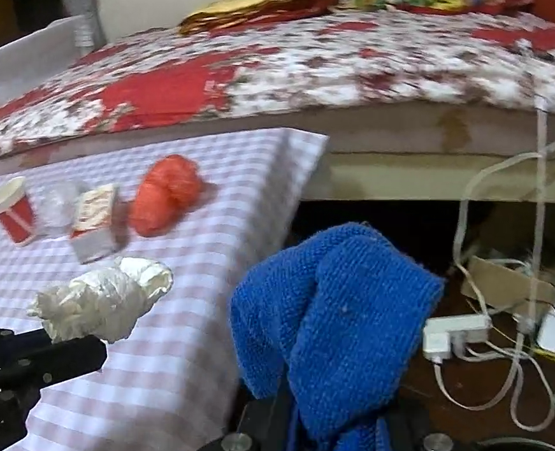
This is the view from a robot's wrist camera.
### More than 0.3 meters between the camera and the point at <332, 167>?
yes

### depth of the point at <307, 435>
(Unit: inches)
~3.3 inches

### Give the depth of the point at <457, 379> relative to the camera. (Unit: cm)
~64.3 centimeters

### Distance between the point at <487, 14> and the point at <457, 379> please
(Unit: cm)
~107.6 centimeters

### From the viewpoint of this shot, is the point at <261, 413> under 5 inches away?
yes

